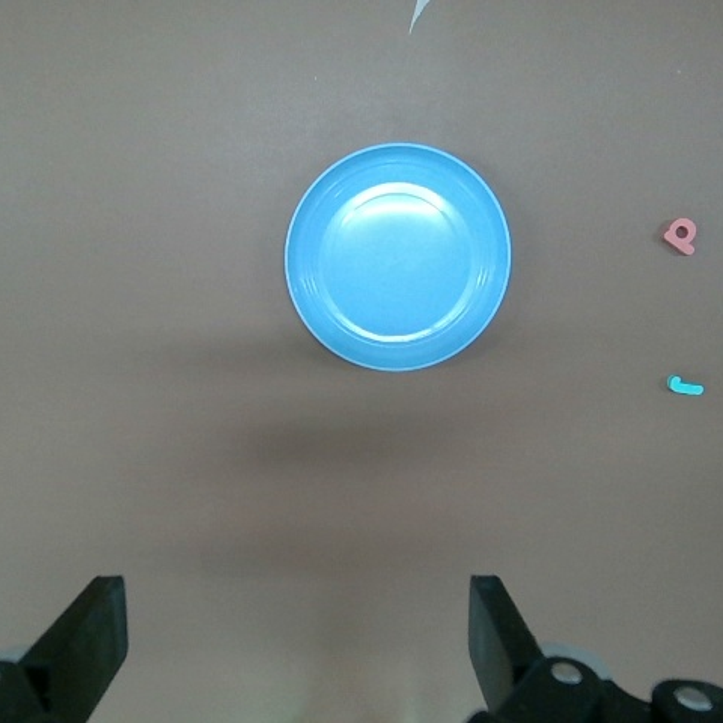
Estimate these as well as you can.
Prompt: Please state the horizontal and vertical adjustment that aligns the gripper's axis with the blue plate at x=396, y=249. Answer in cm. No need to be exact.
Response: Go 6 cm to the right and 14 cm up.

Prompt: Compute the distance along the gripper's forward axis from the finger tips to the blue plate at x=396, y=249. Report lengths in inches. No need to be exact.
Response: Looks like 15 in.

